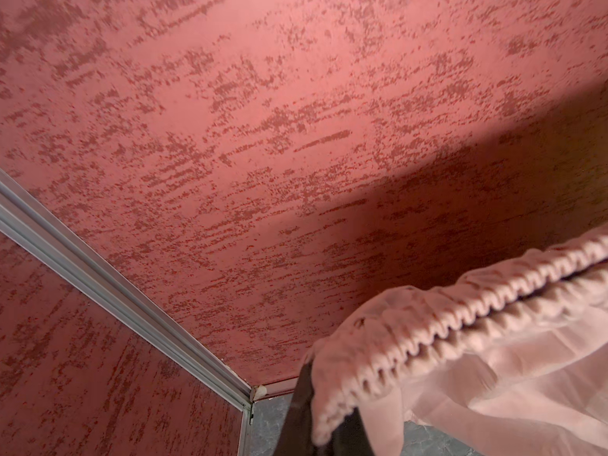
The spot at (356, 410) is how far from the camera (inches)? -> The spot at (356, 410) sits 2.8 inches from the camera.
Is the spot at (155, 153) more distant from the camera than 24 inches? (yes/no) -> no
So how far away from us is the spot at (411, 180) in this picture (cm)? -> The spot at (411, 180) sits 31.6 centimetres from the camera.
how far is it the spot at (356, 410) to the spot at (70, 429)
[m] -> The vector from the spot at (356, 410) to the spot at (70, 429) has a length of 0.427 metres.
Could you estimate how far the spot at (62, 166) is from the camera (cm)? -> From where the picture was taken, the spot at (62, 166) is about 31.3 centimetres away.
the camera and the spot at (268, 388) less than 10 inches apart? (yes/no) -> no
